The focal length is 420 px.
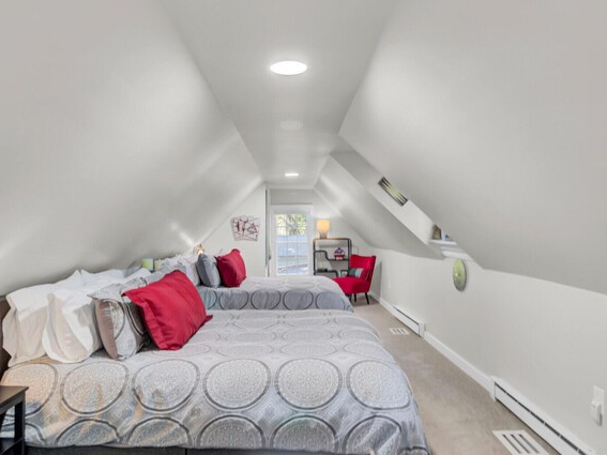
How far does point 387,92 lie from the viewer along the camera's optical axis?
2.36 metres

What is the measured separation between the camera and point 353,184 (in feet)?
17.3

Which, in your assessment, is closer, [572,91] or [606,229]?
[572,91]

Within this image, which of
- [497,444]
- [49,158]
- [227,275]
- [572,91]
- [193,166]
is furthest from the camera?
[227,275]

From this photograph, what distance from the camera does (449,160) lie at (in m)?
2.37

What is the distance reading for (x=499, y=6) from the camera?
1.23m

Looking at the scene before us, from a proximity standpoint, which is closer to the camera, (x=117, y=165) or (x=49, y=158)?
(x=49, y=158)

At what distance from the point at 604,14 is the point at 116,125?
1.76 meters

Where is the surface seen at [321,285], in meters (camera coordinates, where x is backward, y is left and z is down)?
(-4.51, -0.19, 0.61)

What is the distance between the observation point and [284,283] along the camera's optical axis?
4.70 m

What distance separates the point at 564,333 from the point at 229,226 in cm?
549

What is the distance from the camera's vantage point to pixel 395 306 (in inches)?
243

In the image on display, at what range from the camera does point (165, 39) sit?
177cm

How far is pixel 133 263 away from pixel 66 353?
84.1 inches

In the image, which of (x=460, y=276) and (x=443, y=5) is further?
(x=460, y=276)

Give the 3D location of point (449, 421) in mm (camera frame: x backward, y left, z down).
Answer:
(-2774, -945, 1258)

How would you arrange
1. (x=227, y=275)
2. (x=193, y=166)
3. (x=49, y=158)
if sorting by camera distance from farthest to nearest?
(x=227, y=275), (x=193, y=166), (x=49, y=158)

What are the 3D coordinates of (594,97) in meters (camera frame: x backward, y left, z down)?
(-1.20, -0.81, -0.36)

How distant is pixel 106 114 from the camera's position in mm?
1732

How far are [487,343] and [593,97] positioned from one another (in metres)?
2.61

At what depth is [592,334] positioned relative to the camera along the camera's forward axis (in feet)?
7.30

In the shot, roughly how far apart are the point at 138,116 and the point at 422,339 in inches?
158

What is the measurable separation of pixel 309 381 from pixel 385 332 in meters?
3.50
